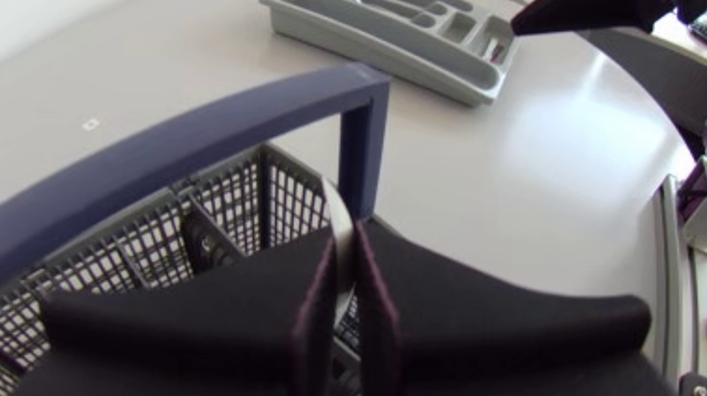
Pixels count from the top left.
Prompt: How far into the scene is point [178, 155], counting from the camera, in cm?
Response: approx. 10 cm

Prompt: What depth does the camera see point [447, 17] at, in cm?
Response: approx. 60 cm

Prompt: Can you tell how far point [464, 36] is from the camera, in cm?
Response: approx. 63 cm

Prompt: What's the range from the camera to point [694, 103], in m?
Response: approx. 1.70 m

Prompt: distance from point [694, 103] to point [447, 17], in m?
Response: approx. 2.02 m

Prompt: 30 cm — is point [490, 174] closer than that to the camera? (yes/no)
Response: no

